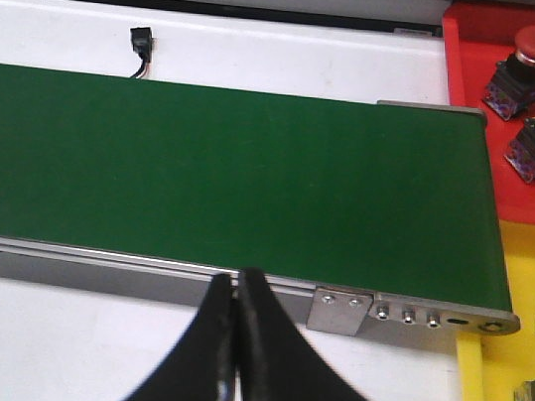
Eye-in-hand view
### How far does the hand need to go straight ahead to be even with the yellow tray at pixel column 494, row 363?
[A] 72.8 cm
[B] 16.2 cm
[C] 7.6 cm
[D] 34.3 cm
B

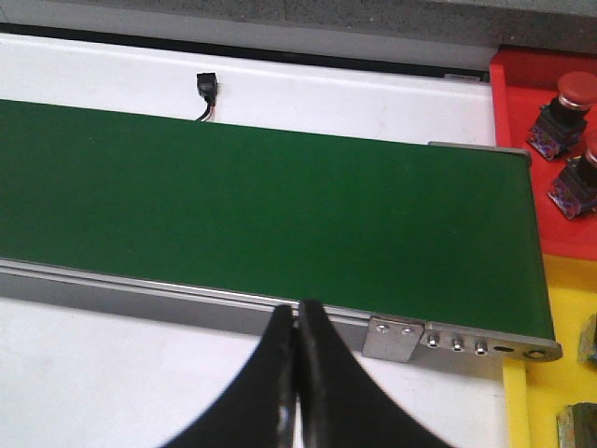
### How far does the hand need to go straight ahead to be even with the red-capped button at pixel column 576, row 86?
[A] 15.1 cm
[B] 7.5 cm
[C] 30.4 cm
C

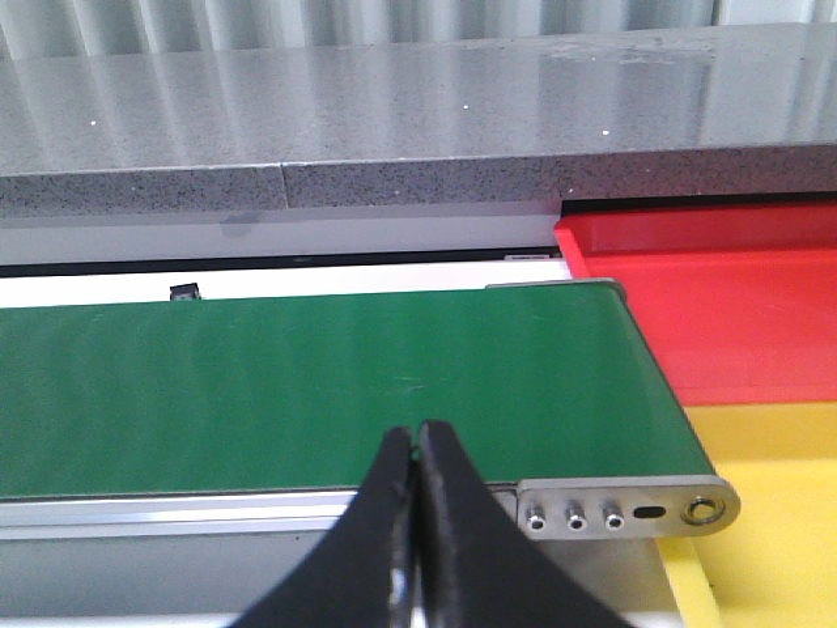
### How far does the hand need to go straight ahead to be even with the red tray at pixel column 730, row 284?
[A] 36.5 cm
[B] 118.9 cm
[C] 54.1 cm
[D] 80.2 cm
A

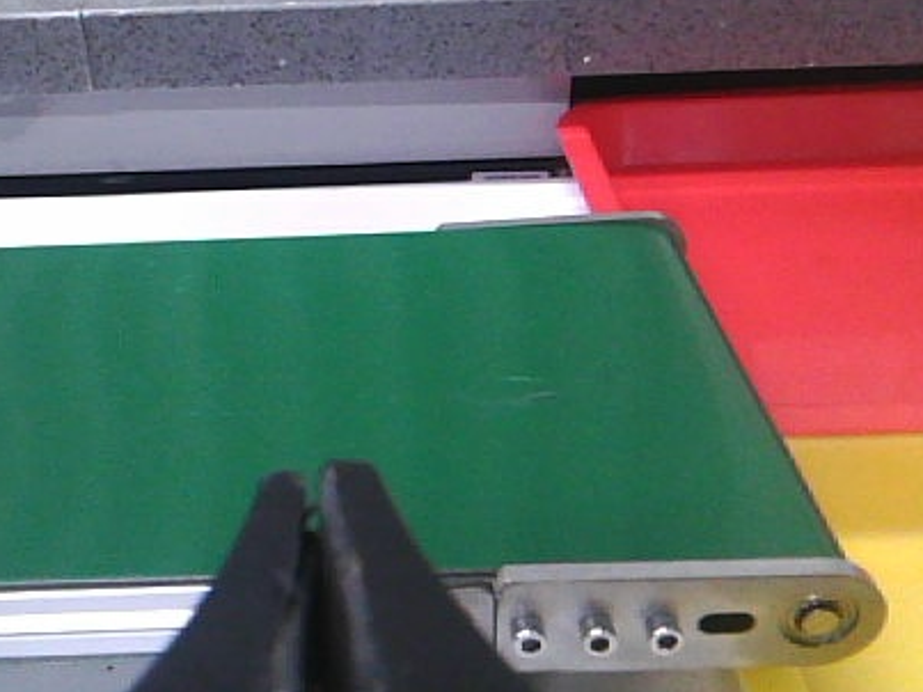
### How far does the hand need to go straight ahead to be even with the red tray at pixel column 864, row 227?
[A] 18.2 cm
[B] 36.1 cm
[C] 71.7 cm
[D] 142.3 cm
B

